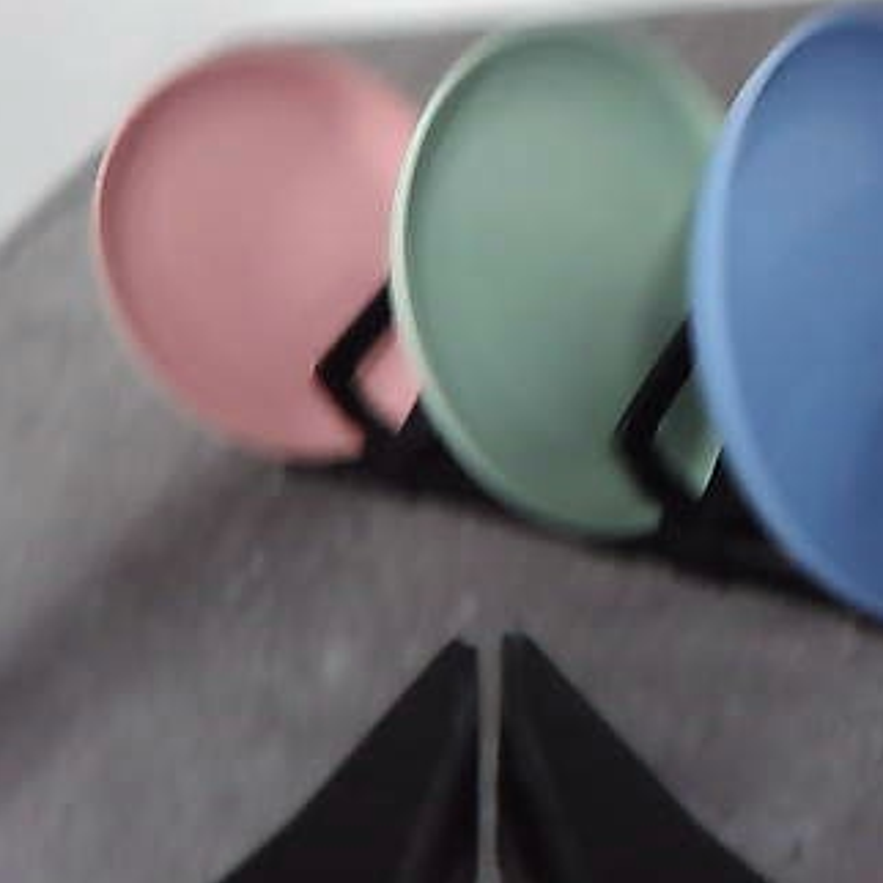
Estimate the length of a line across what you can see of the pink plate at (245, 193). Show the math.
True size ≈ 18.4 cm
Edge pixels: (209, 426), (273, 50)
Size in the image = √((273 - 209)² + (426 - 50)²) = 381 px
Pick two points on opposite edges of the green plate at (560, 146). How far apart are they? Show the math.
True size ≈ 18.2 cm
Edge pixels: (504, 501), (578, 32)
Size in the image = √((578 - 504)² + (501 - 32)²) = 475 px
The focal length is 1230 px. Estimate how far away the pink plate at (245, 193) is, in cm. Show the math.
Distance from the camera = focal length · true size / size in the image = 1230 · 18.4 / 381 = 59.4 cm
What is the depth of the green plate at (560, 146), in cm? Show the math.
Distance from the camera = focal length · true size / size in the image = 1230 · 18.2 / 475 = 47.1 cm
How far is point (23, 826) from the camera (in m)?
0.522
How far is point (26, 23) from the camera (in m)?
1.270
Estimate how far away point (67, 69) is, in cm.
129.7
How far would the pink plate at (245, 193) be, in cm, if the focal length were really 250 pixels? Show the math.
Distance from the camera = focal length · true size / size in the image = 250 · 18.4 / 381 = 12.1 cm
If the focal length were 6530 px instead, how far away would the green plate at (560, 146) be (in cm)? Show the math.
Distance from the camera = focal length · true size / size in the image = 6530 · 18.2 / 475 = 250.2 cm
